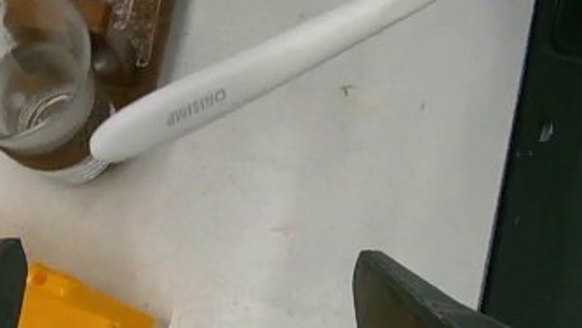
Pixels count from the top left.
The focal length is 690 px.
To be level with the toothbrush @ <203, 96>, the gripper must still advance 1.8 in.
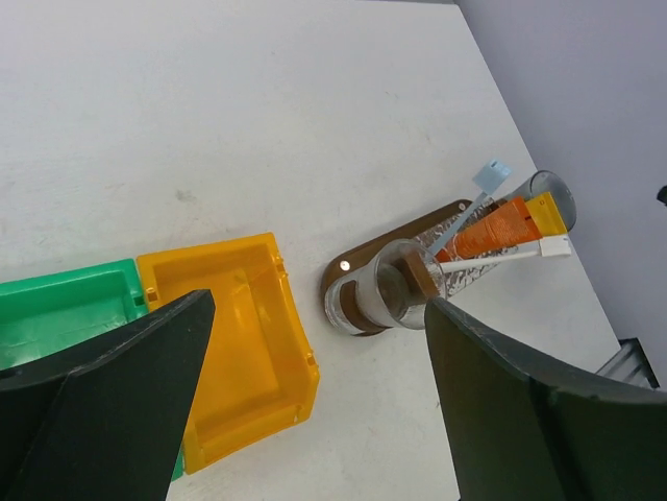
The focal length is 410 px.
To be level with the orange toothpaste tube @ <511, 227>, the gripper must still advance 7.8 in.
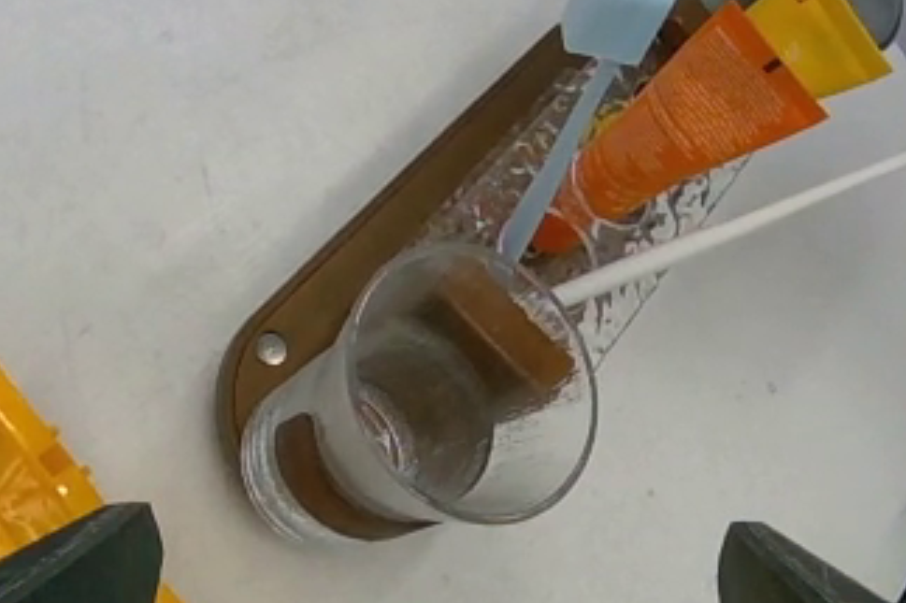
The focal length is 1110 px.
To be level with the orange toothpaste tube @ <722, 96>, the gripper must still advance 8.5 in.
